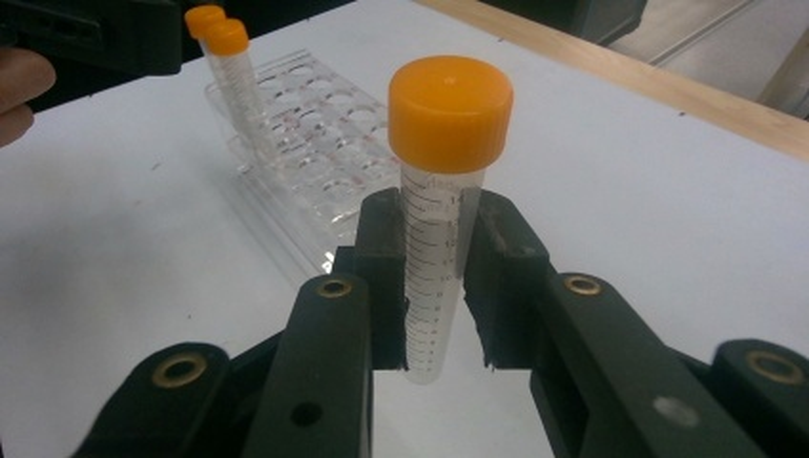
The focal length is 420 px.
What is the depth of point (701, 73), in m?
1.722
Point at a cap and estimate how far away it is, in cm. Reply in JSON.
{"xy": [226, 33], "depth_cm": 20.9}
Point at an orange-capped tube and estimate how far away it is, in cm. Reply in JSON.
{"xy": [451, 94], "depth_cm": 5.8}
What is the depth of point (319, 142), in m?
0.232
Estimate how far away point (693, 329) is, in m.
0.225
